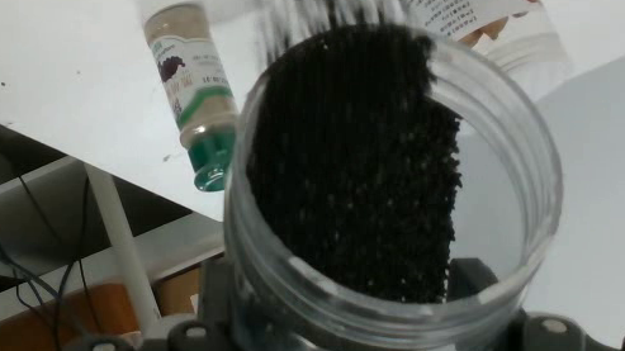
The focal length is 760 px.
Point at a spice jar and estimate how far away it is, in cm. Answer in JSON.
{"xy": [178, 32], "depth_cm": 43.3}
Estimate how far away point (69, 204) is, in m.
1.524
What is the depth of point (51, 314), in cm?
136.1
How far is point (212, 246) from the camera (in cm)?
137.2
